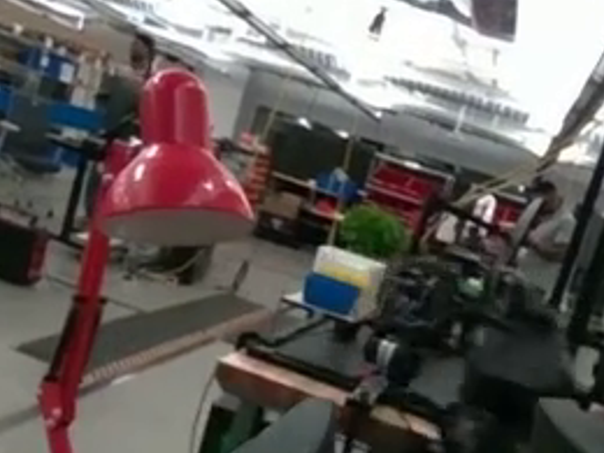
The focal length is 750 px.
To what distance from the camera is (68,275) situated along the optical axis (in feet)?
18.232

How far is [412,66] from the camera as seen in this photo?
5.476m

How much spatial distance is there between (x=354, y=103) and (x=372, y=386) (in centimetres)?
403.2

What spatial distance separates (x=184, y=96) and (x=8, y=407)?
3031 mm

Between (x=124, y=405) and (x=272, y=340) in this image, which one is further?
(x=124, y=405)

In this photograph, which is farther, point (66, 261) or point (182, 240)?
point (66, 261)

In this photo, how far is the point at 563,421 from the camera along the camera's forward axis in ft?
0.301

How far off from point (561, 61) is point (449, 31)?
2.653ft

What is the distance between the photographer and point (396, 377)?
190.7cm

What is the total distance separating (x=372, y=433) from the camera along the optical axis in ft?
5.665

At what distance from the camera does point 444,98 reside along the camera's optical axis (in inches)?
214.29

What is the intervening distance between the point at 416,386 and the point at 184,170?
144.1 centimetres

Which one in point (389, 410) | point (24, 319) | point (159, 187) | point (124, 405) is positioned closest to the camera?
point (159, 187)

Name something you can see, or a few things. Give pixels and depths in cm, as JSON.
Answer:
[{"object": "red desk lamp", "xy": [131, 184], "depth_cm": 57.8}]

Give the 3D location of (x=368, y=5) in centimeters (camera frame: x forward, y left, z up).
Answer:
(551.1, -48.4, 155.5)

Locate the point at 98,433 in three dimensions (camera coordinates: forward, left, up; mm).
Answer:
(3228, 863, -887)

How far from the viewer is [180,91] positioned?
607 millimetres

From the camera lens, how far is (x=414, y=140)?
18.259 feet
